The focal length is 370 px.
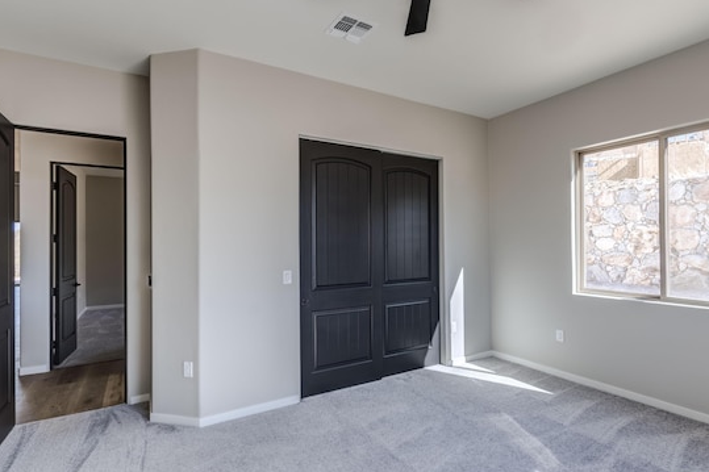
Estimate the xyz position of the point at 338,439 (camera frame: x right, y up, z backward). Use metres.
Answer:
(-0.11, -1.42, -2.58)

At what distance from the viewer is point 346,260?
11.7 feet

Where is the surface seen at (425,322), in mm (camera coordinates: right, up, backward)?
(781, -956, -4103)

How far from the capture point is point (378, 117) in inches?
147

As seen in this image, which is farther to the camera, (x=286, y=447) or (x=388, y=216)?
(x=388, y=216)

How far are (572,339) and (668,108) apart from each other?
2164 millimetres

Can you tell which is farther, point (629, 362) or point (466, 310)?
point (466, 310)

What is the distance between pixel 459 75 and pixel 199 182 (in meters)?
2.41

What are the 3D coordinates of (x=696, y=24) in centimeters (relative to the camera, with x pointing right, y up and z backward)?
(233, 144, -258)

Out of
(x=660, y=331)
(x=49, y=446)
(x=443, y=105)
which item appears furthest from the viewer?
(x=443, y=105)

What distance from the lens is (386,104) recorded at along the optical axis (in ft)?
12.4

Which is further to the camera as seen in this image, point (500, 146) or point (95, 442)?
point (500, 146)

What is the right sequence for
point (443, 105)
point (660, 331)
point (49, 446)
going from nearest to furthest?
point (49, 446)
point (660, 331)
point (443, 105)

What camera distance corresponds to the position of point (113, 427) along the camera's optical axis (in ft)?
8.94

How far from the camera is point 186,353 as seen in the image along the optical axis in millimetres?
2826

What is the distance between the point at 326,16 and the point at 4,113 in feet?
8.24

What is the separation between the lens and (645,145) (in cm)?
329

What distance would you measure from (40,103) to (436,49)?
121 inches

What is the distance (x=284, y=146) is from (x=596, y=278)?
319 centimetres

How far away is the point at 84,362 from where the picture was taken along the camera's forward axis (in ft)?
13.8

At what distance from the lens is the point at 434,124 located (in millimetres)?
4128

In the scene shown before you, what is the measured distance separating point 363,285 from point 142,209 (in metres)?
2.08

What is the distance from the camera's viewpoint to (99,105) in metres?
3.04
